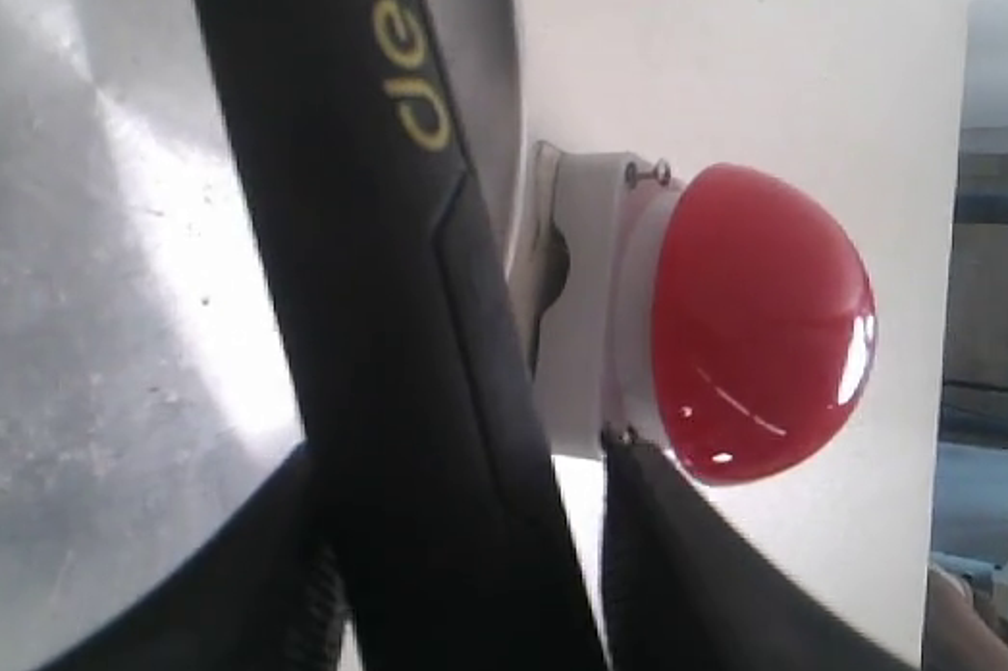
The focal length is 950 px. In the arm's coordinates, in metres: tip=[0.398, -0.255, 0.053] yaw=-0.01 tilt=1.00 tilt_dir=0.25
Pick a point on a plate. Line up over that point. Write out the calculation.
Plate: at (37, 321)
Spot straight below the gripper: (150, 421)
Gap right in the picture ≈ -0.017 m
Gap up in the picture ≈ 0.020 m
Picture right, in the arm's axes = (cos(yaw), sin(yaw)) = (cos(-0.01), sin(-0.01)) = (1.000, -0.010)
Picture up, in the arm's axes = (-sin(yaw), cos(yaw)) = (0.010, 1.000)
Move = gap right × picture right + gap up × picture up = -0.017 × (1.000, -0.010) + 0.020 × (0.010, 1.000) = (-0.017, 0.020) m
New position = tip + move = (0.398, -0.255) + (-0.017, 0.020) = (0.381, -0.235) m
Length of the move = √((-0.017)² + 0.020²) = 0.026 m
Lined up to begin with (within 0.02 m)? 0.026 ≥ 0.02, so no
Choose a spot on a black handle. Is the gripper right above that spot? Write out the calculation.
Black handle: at (380, 222)
Spot straight below the gripper: (150, 421)
Gap right in the picture ≈ -0.026 m, after correcting for the viewing angle (in raw pixels, the point is right of the landing spot)
Gap up in the picture ≈ 0.039 m
Picture right, in the arm's axes = (cos(yaw), sin(yaw)) = (cos(-0.01), sin(-0.01)) = (1.000, -0.010)
Picture up, in the arm's axes = (-sin(yaw), cos(yaw)) = (0.010, 1.000)
Move = gap right × picture right + gap up × picture up = -0.026 × (1.000, -0.010) + 0.039 × (0.010, 1.000) = (-0.026, 0.039) m
New position = tip + move = (0.398, -0.255) + (-0.026, 0.039) = (0.372, -0.216) m
Length of the move = √((-0.026)² + 0.039²) = 0.047 m
Lined up (within 0.02 m)? 0.047 ≥ 0.02, so no
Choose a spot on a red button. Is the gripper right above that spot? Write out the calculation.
Red button: at (760, 321)
Spot straight below the gripper: (150, 421)
Gap right in the picture ≈ 0.134 m
Gap up in the picture ≈ 0.001 m
Picture right, in the arm's axes = (cos(yaw), sin(yaw)) = (cos(-0.01), sin(-0.01)) = (1.000, -0.010)
Picture up, in the arm's axes = (-sin(yaw), cos(yaw)) = (0.010, 1.000)
Move = gap right × picture right + gap up × picture up = 0.134 × (1.000, -0.010) + 0.001 × (0.010, 1.000) = (0.134, 0.000) m
New position = tip + move = (0.398, -0.255) + (0.134, 0.000) = (0.532, -0.255) m
Length of the move = √(0.134² + 0.000²) = 0.134 m
Lined up (within 0.02 m)? 0.134 ≥ 0.02, so no
